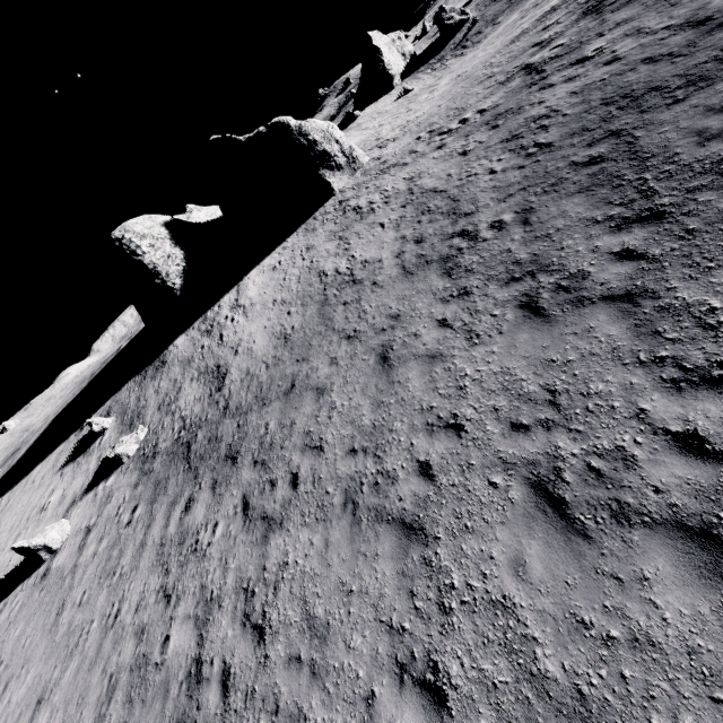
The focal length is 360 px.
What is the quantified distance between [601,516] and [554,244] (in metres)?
6.39

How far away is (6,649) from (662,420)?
20.8 meters

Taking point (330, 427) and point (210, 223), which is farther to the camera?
point (210, 223)

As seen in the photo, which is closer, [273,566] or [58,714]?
[273,566]

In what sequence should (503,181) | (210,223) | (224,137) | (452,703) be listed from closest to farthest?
(452,703) < (503,181) < (224,137) < (210,223)

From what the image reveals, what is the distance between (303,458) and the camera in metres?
10.1

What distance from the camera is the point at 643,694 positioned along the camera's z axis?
3748mm

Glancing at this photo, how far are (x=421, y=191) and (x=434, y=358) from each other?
34.5 feet

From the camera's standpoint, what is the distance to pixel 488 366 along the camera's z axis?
7.80 metres

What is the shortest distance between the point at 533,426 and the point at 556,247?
15.6ft

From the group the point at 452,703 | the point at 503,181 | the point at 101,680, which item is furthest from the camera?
the point at 503,181

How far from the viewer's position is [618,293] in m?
6.76

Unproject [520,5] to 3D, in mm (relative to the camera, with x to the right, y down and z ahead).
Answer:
(17562, -39438, 40000)

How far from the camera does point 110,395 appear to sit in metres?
24.6

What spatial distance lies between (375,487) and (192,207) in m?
29.9

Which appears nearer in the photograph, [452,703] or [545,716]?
[545,716]

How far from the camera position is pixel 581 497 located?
519 centimetres

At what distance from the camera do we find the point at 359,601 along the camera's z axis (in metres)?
6.46

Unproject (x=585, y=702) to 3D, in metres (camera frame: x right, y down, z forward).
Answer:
(2.47, 3.75, 3.98)

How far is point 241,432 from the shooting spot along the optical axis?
13.3 metres

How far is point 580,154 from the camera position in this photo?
33.4ft

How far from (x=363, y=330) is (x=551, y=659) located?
9.39 metres

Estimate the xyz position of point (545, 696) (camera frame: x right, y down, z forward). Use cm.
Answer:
(214, 391, 422)
